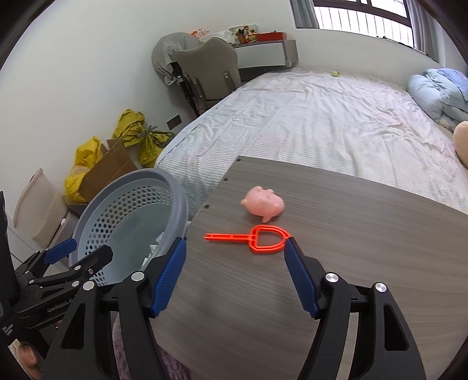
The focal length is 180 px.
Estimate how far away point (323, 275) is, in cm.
7.4
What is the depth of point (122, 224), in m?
0.38
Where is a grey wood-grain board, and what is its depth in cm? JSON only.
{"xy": [234, 319], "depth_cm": 15.3}
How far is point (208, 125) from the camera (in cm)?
63.2
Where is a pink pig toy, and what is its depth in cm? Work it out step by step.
Location: (260, 202)
Edges: (249, 190), (276, 215)
Apparent size = sqrt((276 - 249)^2 + (215 - 190)^2) = 37 px
Real size: about 4.3 cm
Depth = focal length * real size / apparent size = 180 * 4.3 / 37 = 20.9 cm
